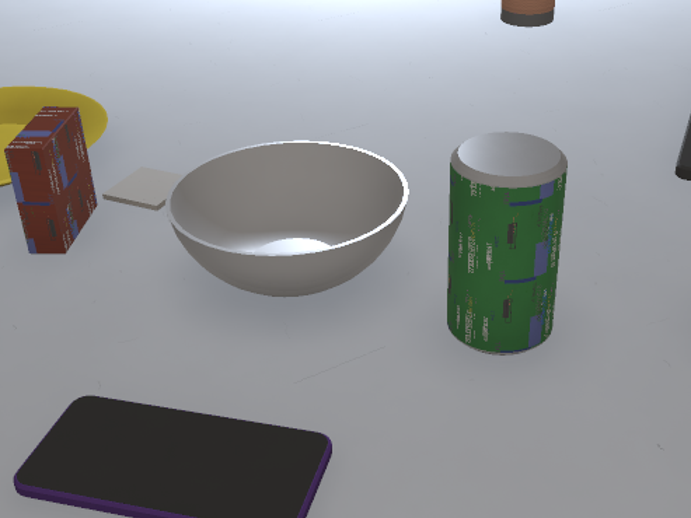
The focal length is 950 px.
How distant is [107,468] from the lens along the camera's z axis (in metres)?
0.497

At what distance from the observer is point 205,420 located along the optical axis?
0.525m

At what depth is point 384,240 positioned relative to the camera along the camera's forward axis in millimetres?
606

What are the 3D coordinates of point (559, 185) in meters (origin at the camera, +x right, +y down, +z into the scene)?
(0.119, -0.041, 0.524)

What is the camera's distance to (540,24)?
1092 mm

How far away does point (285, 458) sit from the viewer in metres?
0.498

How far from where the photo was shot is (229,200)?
696 mm

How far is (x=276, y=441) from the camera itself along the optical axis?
0.509 metres

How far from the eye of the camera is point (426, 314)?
2.021 feet

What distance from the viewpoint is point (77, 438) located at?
20.35 inches

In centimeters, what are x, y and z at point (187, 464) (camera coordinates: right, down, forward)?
(-8.2, 10.6, 49.7)

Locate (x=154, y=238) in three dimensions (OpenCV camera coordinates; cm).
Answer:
(-14.2, -1.5, 71.1)
